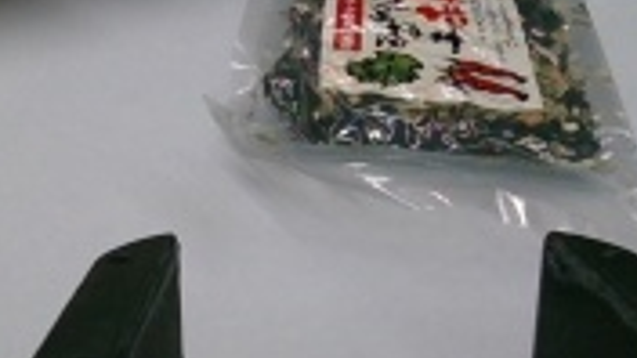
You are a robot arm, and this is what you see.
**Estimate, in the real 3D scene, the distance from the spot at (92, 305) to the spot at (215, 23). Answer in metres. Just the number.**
0.359

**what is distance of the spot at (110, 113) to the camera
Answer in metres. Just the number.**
0.359

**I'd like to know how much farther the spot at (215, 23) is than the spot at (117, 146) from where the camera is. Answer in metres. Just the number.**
0.085

